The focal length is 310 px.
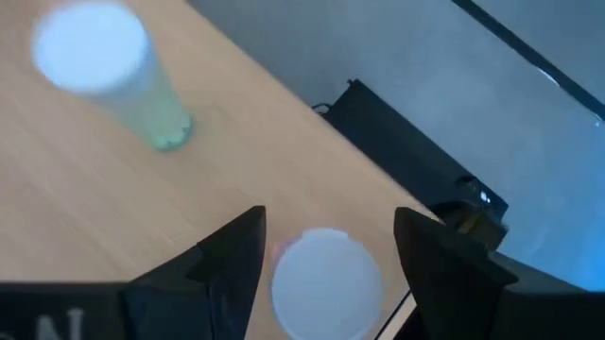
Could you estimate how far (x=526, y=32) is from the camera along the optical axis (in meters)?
0.79

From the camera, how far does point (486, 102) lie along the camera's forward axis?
724 millimetres

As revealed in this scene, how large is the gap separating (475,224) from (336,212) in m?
0.06

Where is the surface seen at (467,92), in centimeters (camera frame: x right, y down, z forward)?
(39.2, -18.0, 72.4)

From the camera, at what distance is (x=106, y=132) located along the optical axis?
5.19 inches

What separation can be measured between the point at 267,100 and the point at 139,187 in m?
0.07

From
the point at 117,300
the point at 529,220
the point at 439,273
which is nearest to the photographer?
the point at 117,300

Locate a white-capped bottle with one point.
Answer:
[325, 282]

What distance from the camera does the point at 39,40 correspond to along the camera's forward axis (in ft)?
0.24

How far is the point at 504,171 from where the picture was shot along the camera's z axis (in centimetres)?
69.0

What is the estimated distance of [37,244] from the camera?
0.12m

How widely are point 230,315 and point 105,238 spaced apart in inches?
3.34

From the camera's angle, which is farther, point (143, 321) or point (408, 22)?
point (408, 22)

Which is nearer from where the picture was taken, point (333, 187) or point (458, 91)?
point (333, 187)

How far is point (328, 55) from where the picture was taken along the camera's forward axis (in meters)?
0.71

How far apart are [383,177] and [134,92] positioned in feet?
0.35

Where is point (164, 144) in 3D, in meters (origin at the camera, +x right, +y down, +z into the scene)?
(-0.059, -0.009, 0.128)

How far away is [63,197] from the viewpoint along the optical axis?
125 mm
